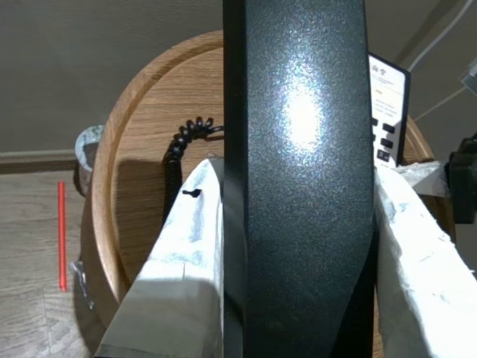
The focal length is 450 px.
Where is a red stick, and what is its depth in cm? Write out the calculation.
Location: (61, 185)
Edges: (60, 181), (63, 290)
Apparent size = √((63 - 60)² + (290 - 181)²) = 109 px
Actual size ≈ 23.7 cm
Distance = focal length × actual size / apparent size = 450 × 23.7 / 109 = 97.8 cm
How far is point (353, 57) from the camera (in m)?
0.107
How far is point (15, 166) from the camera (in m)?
0.909
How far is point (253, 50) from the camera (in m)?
0.103
